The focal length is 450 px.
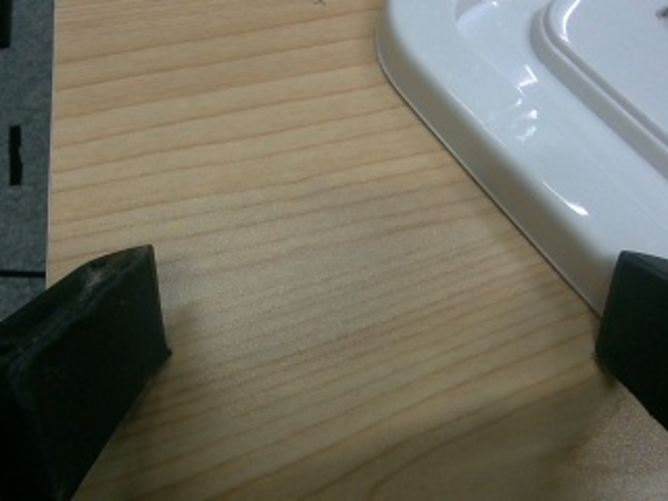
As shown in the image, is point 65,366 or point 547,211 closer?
point 65,366

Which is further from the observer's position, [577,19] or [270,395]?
[577,19]

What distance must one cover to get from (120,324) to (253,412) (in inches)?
1.38

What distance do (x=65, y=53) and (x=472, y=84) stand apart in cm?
11.8

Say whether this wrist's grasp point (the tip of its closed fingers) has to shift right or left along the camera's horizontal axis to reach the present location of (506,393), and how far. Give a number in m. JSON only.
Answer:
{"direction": "right", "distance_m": 0.026}

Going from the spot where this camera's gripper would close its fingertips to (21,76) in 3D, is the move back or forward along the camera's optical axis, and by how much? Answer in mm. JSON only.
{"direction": "forward", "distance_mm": 803}

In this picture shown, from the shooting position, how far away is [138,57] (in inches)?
5.29

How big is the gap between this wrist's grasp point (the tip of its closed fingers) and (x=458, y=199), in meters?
0.03

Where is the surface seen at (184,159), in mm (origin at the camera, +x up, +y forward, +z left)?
(24, 120, 39)

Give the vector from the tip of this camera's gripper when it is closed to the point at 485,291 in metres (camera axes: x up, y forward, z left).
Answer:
(-0.002, -0.009, -0.024)

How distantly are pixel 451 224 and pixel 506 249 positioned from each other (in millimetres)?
14

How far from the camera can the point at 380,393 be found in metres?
0.10

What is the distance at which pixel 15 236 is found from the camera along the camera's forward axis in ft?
2.52

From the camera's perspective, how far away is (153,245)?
11.0cm

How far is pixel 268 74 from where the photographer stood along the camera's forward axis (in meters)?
0.13

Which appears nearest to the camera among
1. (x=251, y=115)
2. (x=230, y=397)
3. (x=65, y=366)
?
(x=65, y=366)

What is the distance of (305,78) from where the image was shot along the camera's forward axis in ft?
0.43

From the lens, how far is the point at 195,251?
109 millimetres

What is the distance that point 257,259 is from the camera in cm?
10.8

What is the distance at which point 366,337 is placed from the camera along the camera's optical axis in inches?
3.95

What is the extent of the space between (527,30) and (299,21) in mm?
68

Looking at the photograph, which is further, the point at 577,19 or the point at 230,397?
the point at 577,19

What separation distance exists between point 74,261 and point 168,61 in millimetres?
65

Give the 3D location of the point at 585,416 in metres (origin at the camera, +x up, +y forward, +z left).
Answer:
(-0.034, 0.093, -0.052)

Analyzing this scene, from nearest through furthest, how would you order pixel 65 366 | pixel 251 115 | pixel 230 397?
pixel 65 366 → pixel 230 397 → pixel 251 115

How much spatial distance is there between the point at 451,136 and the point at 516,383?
0.06 metres

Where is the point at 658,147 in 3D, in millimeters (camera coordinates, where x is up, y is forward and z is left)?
(27, 115, -84)
